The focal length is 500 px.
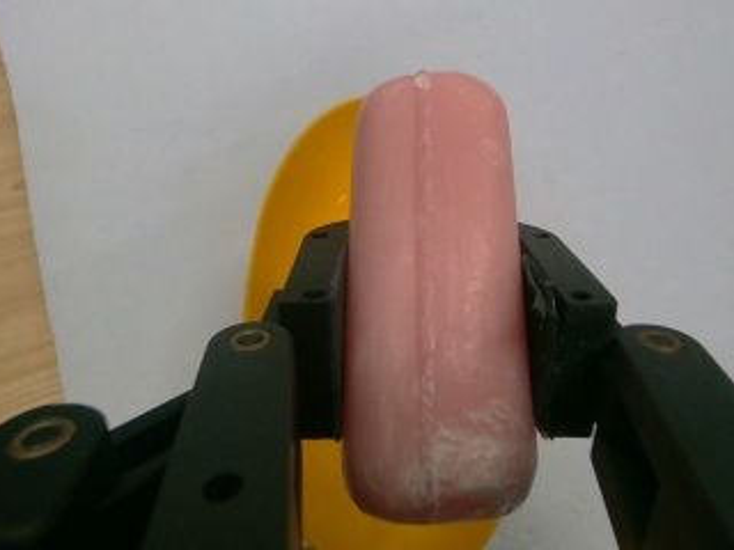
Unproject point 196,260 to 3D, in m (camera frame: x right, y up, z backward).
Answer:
(-0.064, 0.006, -0.192)

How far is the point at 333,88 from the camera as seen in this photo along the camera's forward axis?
21.2 cm

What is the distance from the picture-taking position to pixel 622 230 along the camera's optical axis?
0.626 ft

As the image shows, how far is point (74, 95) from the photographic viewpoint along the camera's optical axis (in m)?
0.214

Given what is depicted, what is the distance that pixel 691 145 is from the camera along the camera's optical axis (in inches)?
7.91

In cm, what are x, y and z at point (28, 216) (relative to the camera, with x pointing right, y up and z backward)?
(-13.5, 2.3, -20.5)

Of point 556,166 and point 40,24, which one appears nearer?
point 556,166

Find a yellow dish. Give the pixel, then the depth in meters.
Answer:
(292, 211), 0.144 meters

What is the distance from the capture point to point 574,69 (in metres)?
0.212

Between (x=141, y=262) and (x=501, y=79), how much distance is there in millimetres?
165

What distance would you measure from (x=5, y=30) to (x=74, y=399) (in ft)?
0.545

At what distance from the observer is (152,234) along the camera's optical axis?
19.5 cm

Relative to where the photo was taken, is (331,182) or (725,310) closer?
(331,182)

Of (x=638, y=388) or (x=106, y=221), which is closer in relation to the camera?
(x=638, y=388)

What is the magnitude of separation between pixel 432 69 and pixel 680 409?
7.39 inches

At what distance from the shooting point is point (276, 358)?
0.073 metres

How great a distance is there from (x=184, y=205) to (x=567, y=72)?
0.560 feet

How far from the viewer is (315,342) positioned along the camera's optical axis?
80mm
